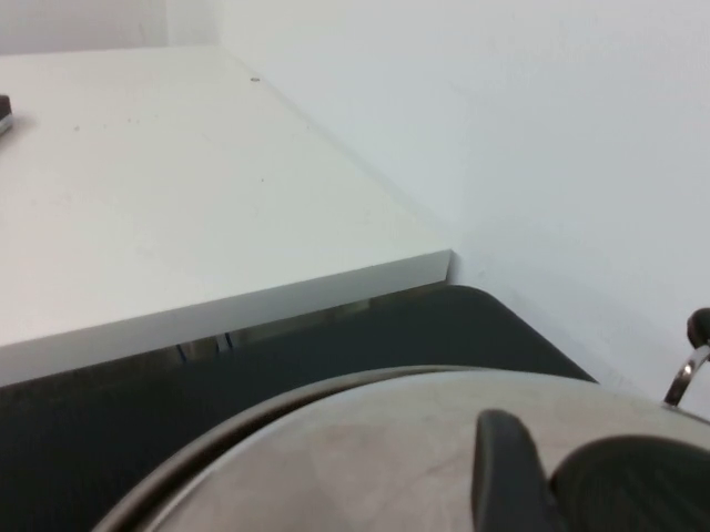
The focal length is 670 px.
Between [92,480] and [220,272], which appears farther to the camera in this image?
[220,272]

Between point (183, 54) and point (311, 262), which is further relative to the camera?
point (183, 54)

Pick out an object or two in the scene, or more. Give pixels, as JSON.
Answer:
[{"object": "lid", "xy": [366, 454]}]

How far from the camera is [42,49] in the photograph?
101.3 cm

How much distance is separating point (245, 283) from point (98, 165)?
22.8 cm

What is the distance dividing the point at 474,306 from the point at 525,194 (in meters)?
0.09

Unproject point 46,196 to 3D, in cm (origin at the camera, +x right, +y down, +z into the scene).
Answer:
(-25.3, -6.9, 56.1)

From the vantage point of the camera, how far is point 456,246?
1.848 feet

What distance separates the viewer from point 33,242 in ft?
1.66

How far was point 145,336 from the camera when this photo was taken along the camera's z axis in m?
0.46

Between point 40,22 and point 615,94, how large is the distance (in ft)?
2.93

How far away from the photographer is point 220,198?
0.59 meters

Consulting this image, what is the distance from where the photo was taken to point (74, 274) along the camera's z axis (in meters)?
0.48

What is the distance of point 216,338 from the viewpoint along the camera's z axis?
1.624ft

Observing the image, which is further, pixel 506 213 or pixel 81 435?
pixel 506 213

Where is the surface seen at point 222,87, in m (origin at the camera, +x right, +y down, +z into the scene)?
(-0.158, -0.234, 0.817)

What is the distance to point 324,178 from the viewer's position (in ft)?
2.10

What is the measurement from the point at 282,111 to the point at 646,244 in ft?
1.59
